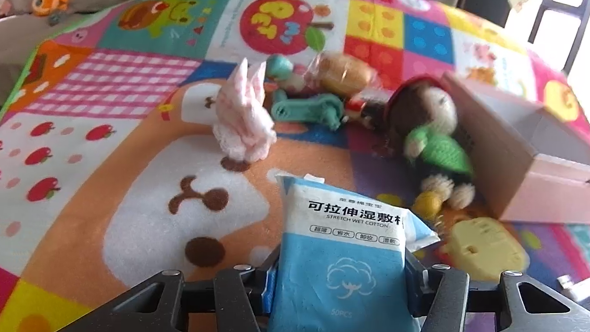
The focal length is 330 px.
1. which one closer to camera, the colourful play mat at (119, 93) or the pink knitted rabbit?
The pink knitted rabbit.
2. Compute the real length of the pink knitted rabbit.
0.070 m.
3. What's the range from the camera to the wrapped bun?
0.321 m.
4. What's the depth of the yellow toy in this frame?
0.187 m.
